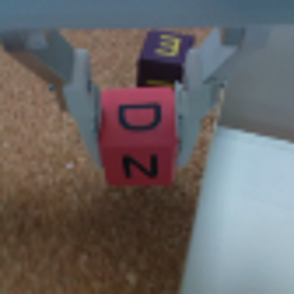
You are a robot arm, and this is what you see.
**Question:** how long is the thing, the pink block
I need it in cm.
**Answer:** 5.1 centimeters.

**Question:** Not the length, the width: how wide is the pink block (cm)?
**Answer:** 3.2 centimeters.

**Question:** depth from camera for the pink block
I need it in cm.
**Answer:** 17.0 centimeters.

